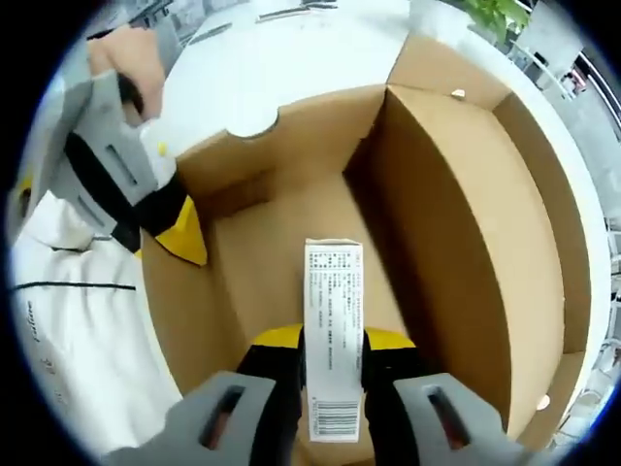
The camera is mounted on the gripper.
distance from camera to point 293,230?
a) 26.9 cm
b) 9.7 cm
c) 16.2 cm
c) 16.2 cm

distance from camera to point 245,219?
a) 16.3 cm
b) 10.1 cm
a) 16.3 cm

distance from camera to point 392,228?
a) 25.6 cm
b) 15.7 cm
b) 15.7 cm

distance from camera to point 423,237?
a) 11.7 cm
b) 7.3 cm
a) 11.7 cm

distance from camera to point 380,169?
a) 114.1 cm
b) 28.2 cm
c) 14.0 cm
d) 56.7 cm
c) 14.0 cm

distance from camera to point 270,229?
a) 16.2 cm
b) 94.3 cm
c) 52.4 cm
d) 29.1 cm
a) 16.2 cm

